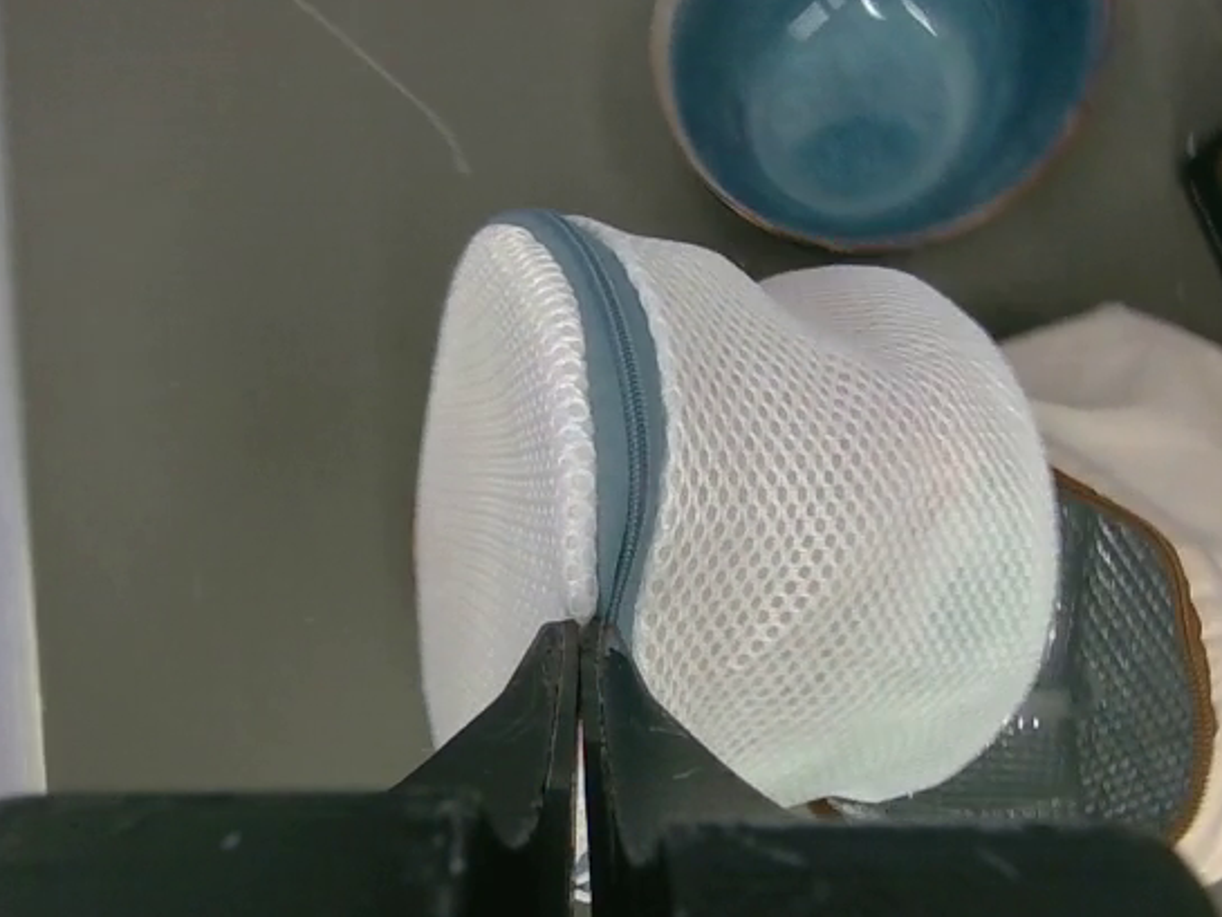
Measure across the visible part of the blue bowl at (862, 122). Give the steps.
Physical size ~ 12.5 cm
Opposite edges: (671, 122), (1075, 122)
Apparent size = 1075 - 671 = 404 px
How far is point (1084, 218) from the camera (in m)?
0.33
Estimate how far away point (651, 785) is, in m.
0.08
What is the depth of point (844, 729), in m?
0.18
